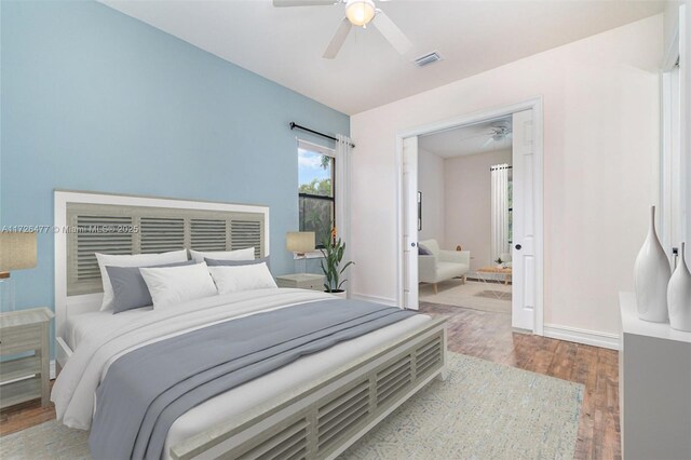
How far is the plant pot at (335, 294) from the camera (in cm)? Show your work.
Edge pixels: (324, 291), (346, 294)
Physical span ≈ 30.6 cm
Span in pixels = √((346 − 324)² + (294 − 291)²) = 22 px
Focal length ≈ 320 px
Depth = focal length × physical span ÷ span in pixels = 320 × 30.6 ÷ 22 = 445.1 cm
